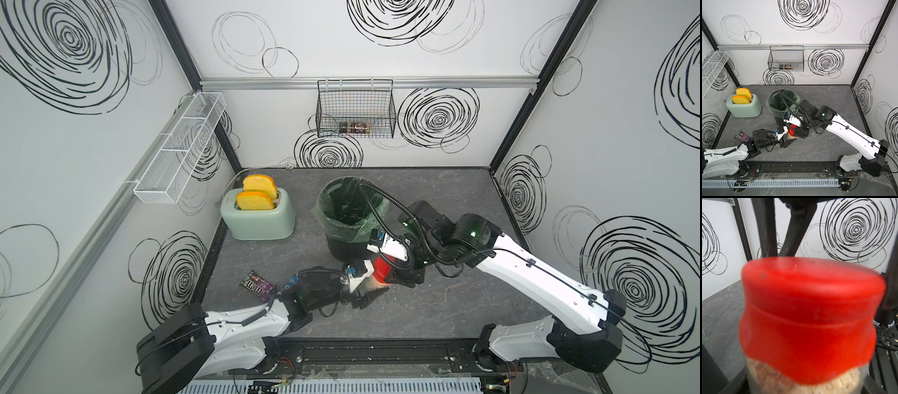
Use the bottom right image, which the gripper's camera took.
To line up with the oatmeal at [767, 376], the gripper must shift left.
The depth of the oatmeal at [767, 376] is 4.7 cm.
